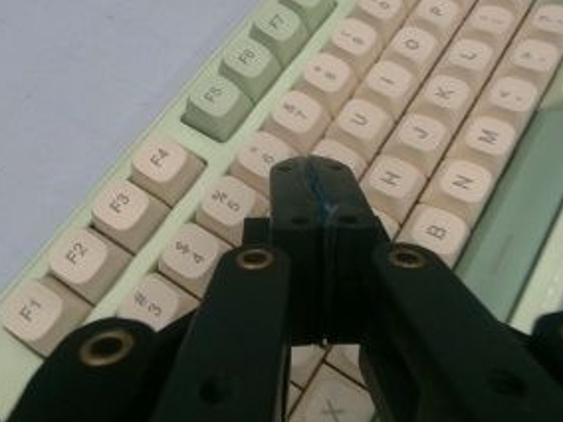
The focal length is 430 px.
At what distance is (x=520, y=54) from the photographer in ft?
0.484

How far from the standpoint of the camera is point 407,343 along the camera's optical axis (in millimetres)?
62

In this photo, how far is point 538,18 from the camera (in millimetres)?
153

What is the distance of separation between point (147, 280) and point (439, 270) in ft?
0.267

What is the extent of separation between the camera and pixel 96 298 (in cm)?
12.5

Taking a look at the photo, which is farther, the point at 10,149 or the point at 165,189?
the point at 10,149

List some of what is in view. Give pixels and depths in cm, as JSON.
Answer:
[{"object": "keyboard", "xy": [419, 123], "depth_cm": 13.9}]

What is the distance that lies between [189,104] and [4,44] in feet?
0.508

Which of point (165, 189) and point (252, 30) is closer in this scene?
point (165, 189)

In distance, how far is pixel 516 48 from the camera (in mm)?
149

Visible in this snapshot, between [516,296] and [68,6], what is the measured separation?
0.846 feet

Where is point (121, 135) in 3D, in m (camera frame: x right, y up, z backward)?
(-0.071, 0.033, -0.193)

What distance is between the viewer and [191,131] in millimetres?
150

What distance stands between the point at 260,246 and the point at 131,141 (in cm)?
13.2

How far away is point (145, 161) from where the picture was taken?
0.444ft

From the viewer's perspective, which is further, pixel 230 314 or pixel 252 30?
pixel 252 30

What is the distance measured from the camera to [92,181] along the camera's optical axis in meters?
0.184

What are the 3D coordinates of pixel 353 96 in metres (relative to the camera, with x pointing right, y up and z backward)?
(0.025, 0.039, -0.148)
